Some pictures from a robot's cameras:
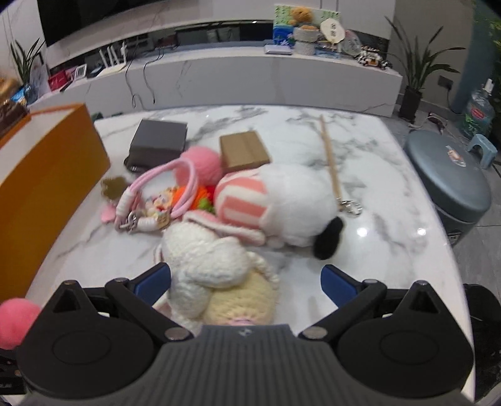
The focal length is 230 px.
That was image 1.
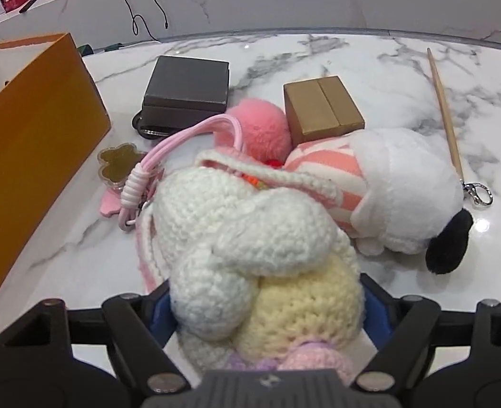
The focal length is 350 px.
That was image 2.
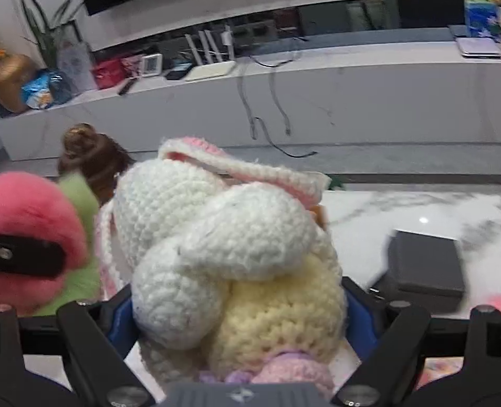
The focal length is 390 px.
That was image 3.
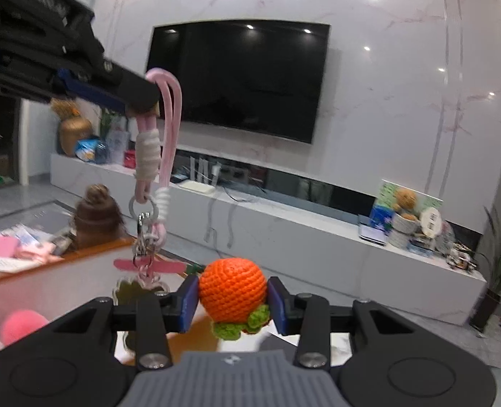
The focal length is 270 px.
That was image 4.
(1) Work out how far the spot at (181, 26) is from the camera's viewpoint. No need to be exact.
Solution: 1.48 meters
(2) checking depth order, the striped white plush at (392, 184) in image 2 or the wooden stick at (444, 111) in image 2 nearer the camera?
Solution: the striped white plush
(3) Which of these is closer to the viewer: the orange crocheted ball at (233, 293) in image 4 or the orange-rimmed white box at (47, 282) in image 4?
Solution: the orange crocheted ball
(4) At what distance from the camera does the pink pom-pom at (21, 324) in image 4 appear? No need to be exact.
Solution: 0.23 meters
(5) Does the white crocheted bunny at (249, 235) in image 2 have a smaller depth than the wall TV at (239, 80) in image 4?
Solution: yes
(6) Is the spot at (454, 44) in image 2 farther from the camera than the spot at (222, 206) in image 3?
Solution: yes
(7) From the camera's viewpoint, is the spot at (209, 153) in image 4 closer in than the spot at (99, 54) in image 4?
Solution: no
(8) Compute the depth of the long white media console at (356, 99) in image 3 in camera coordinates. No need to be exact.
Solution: 1.30 meters
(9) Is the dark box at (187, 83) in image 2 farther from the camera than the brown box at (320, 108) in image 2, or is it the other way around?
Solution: the dark box
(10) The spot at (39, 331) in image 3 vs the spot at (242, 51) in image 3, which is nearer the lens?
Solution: the spot at (39, 331) in image 3
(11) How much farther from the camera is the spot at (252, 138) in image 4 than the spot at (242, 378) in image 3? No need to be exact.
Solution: 1.51 meters
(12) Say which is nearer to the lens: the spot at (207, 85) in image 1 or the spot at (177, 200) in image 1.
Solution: the spot at (177, 200) in image 1
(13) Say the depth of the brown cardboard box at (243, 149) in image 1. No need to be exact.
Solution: 0.24 meters
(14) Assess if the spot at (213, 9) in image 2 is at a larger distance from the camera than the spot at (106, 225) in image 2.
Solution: yes
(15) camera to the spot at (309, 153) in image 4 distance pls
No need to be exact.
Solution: 1.51 meters
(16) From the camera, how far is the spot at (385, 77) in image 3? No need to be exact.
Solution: 1.22 meters
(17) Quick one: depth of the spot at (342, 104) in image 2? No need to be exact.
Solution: 0.23 meters
